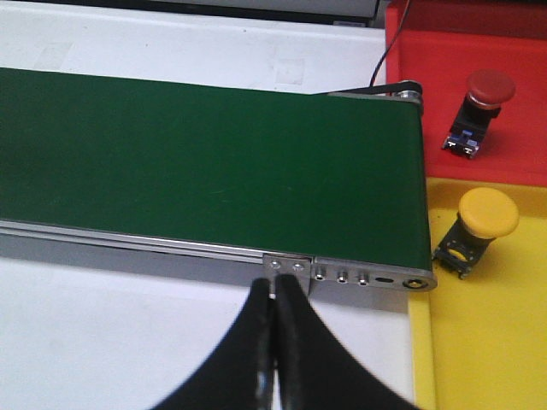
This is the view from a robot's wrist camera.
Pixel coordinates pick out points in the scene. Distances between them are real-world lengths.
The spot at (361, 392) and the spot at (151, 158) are 11 inches apart.
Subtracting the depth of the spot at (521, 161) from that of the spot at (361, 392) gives -13 inches.
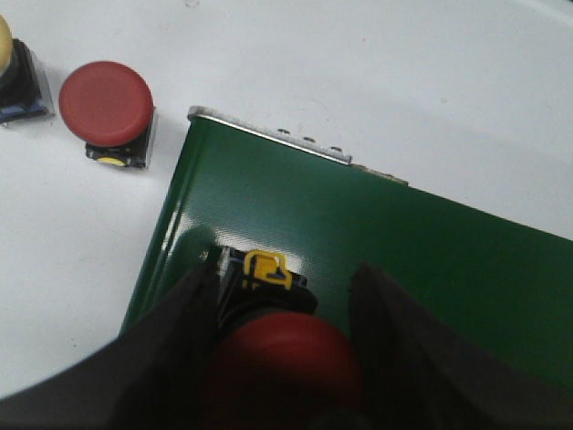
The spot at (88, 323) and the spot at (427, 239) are 7 inches apart.
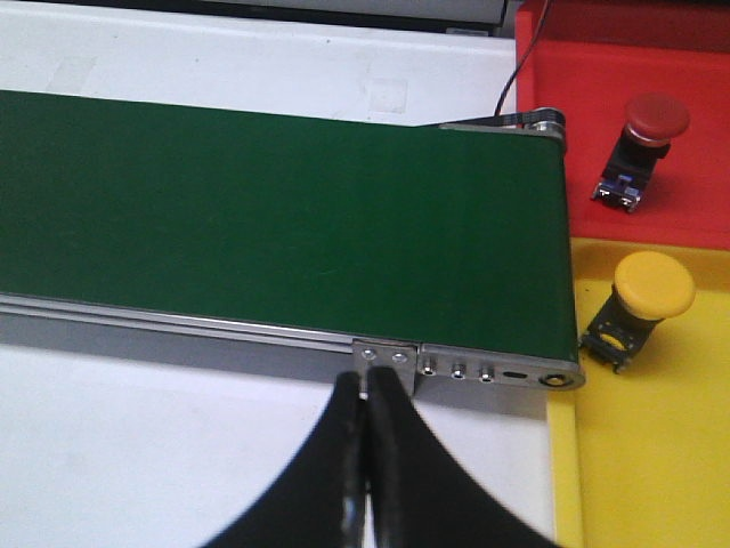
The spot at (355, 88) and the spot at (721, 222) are 12 inches apart.
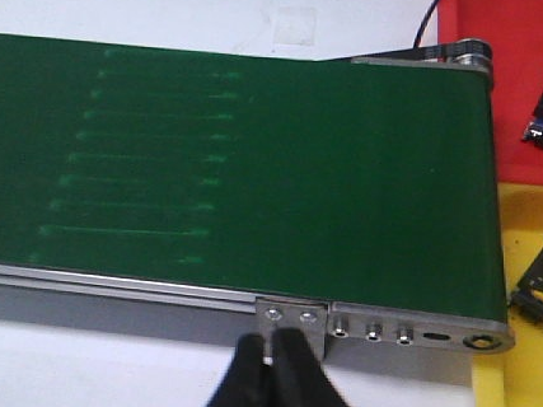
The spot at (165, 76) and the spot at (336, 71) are 4 inches apart.
